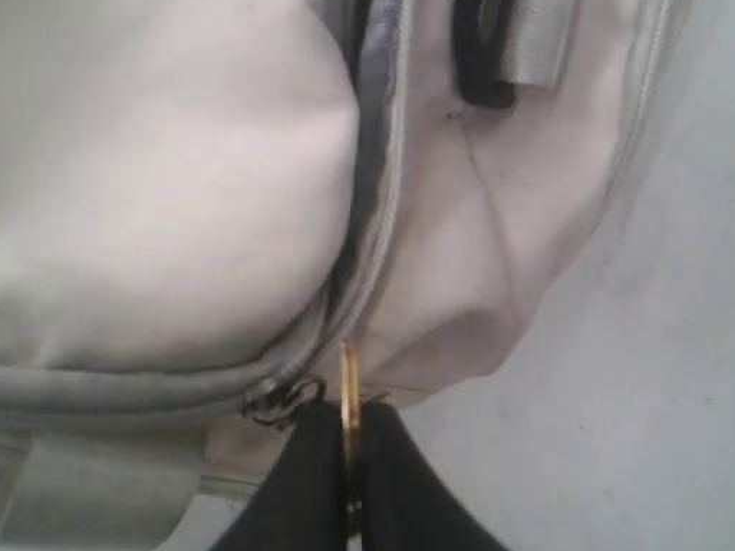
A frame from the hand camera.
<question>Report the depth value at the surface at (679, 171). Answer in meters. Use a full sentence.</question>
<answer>The surface at (679, 171) is at a depth of 0.370 meters.</answer>
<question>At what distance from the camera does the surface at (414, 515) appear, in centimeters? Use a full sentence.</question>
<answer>Seen from the camera, the surface at (414, 515) lies at a depth of 8.2 centimeters.</answer>
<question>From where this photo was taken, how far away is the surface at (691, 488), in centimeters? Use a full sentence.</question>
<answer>The camera sees the surface at (691, 488) at a depth of 37.8 centimeters.</answer>
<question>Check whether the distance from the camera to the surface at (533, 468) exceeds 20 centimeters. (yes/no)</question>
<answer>yes</answer>
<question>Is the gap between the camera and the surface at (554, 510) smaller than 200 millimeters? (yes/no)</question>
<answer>no</answer>
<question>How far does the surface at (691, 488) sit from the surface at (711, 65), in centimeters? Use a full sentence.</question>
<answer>Measured in 3D, the distance from the surface at (711, 65) to the surface at (691, 488) is 21.8 centimeters.</answer>
